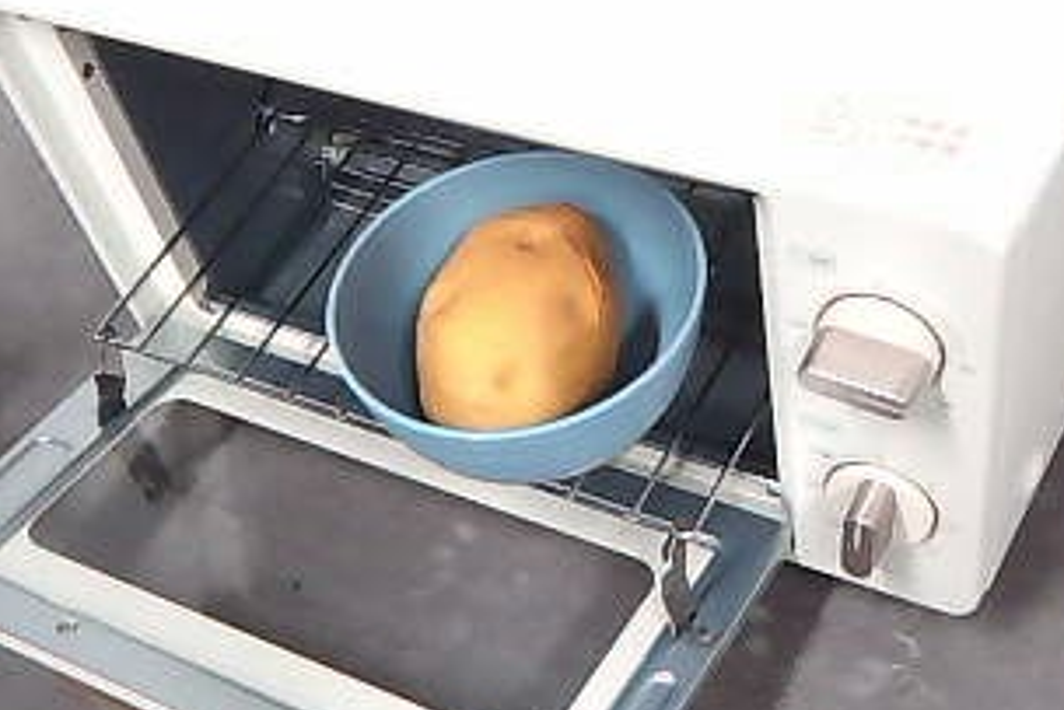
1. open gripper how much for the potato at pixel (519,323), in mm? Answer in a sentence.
The potato at pixel (519,323) is roughly 64 millimeters across.
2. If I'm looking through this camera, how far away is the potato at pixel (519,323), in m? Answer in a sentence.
From where the picture was taken, the potato at pixel (519,323) is about 0.479 meters away.
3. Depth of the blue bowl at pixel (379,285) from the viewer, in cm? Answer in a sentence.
The blue bowl at pixel (379,285) sits 51.4 centimeters from the camera.
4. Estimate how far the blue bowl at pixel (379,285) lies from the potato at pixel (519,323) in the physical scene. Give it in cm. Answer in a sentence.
Going straight from the potato at pixel (519,323) to the blue bowl at pixel (379,285) covers 6.0 centimeters.
